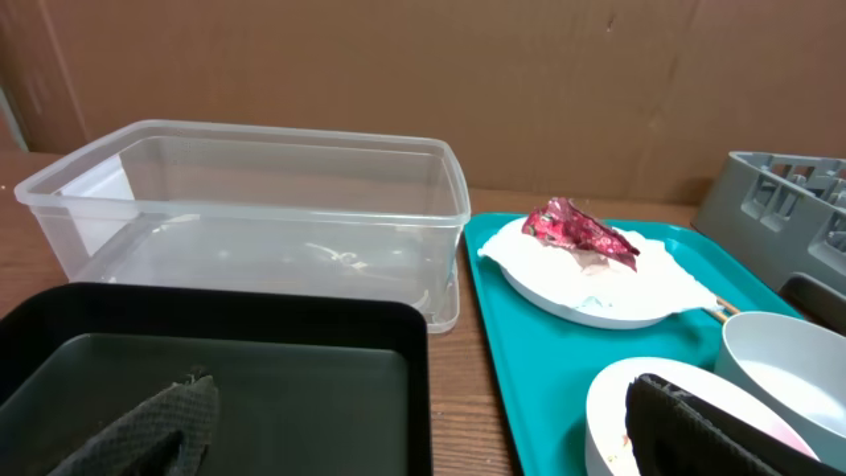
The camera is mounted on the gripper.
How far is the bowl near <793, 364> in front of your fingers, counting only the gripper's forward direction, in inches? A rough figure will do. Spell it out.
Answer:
Seven inches
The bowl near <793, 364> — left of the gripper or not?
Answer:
No
